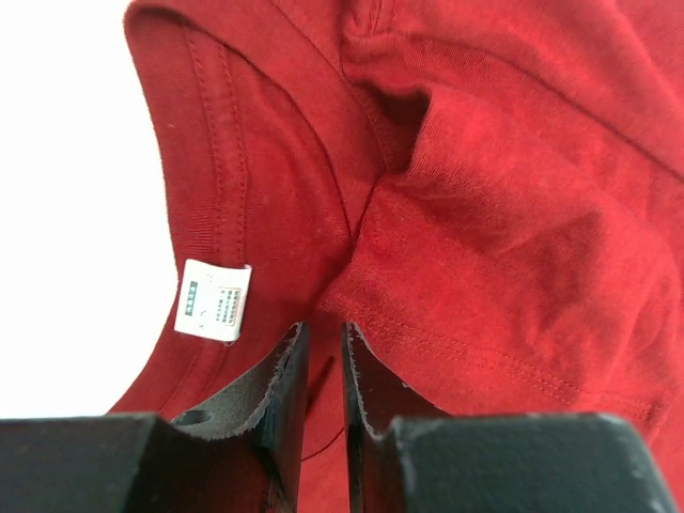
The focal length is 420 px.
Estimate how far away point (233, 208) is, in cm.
13.7
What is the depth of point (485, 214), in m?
0.14
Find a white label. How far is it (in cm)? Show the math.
Position in the image: (212, 300)
Endpoints: (180, 294), (243, 305)
Span in the image = √((243 − 180)² + (305 − 294)²) = 64 px
True span ≈ 2.1 cm
Distance from the camera = focal length × true span ÷ span in the image = 420 × 2.1 ÷ 64 = 13.8 cm
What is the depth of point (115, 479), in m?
0.03
